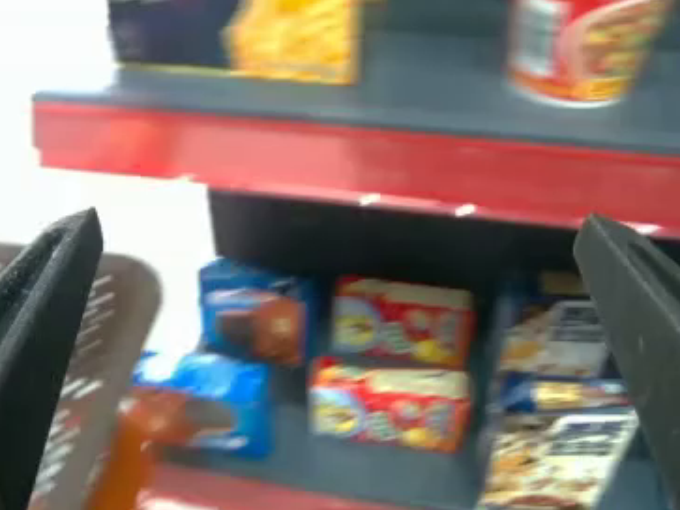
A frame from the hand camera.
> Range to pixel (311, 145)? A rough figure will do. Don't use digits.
thirty-four centimetres
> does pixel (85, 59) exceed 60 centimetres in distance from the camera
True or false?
false
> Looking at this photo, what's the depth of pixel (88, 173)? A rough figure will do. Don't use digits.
thirty-six centimetres
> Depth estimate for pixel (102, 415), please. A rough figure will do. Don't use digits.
twenty-six centimetres
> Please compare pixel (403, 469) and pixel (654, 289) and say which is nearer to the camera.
pixel (654, 289)
